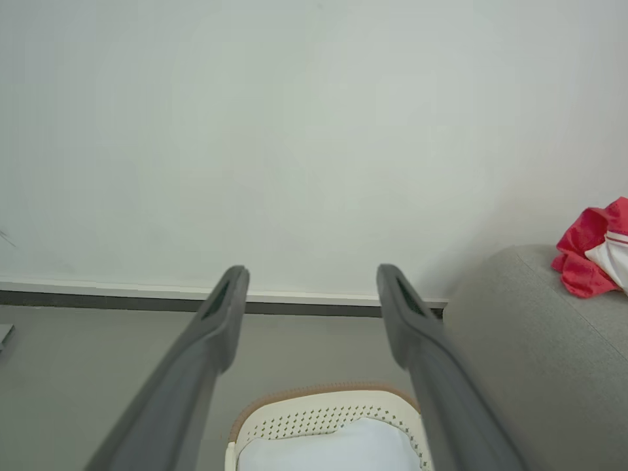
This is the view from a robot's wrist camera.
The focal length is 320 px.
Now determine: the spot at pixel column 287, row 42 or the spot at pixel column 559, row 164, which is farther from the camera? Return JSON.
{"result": "spot at pixel column 559, row 164"}
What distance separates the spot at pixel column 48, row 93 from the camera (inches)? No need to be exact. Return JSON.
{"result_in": 18}
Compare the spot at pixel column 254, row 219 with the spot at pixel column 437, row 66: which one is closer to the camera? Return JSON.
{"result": "spot at pixel column 437, row 66"}
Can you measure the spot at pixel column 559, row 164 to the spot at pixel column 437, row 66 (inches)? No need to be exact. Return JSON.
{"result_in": 15}
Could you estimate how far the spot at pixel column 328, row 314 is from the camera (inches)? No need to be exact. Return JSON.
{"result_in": 32}
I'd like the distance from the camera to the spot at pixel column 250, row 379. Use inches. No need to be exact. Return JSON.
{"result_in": 25}
